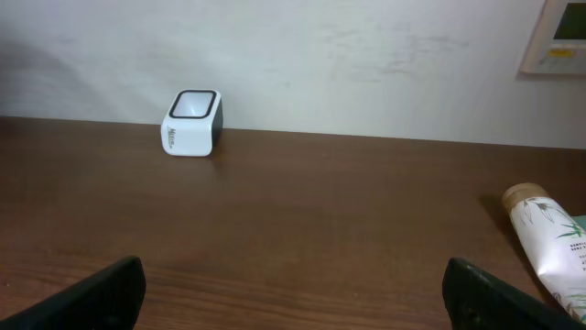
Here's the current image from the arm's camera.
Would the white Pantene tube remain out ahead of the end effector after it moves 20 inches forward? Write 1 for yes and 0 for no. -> 0
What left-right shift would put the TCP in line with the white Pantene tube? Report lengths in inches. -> right 11
